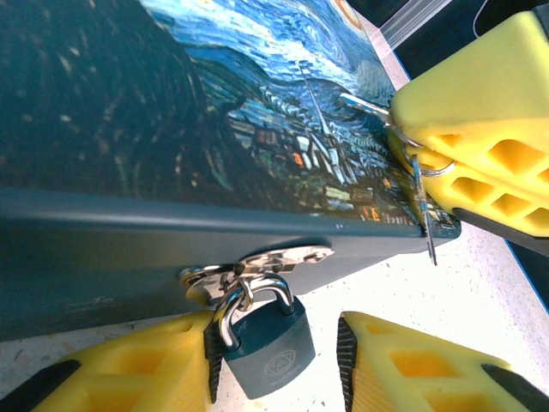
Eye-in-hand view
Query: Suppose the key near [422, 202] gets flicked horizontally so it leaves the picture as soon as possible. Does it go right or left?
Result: right
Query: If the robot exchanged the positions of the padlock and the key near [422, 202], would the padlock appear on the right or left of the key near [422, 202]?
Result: right
